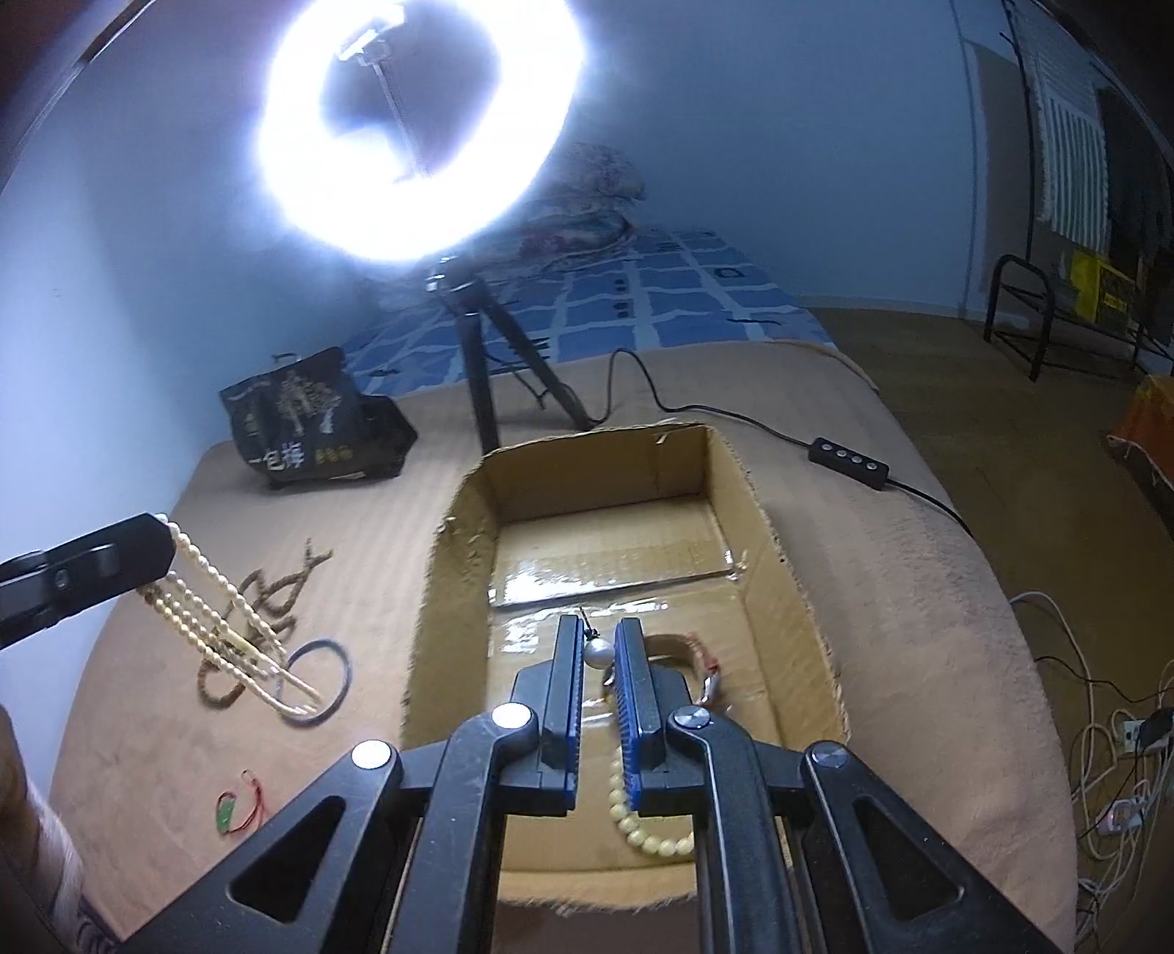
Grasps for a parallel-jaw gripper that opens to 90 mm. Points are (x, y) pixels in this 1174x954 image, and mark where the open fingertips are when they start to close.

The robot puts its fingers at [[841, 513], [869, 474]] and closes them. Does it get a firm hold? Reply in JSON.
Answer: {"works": false, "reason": "finger_hits_object"}

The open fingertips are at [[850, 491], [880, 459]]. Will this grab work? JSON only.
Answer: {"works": true}

